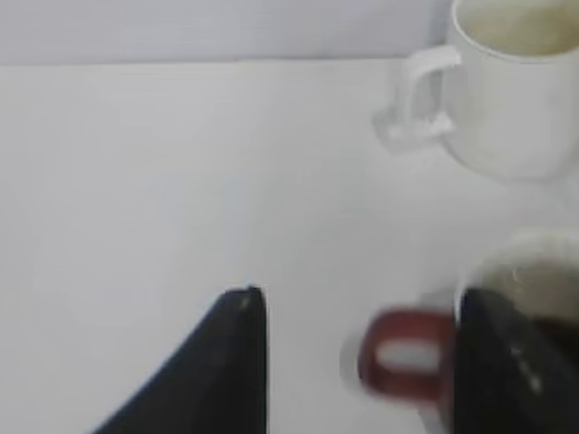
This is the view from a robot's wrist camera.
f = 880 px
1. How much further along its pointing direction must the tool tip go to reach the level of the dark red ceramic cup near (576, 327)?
about 212 mm
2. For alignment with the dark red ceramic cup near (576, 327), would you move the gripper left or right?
right
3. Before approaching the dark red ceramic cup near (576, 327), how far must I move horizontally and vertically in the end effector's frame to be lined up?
right by 94 mm, down by 135 mm
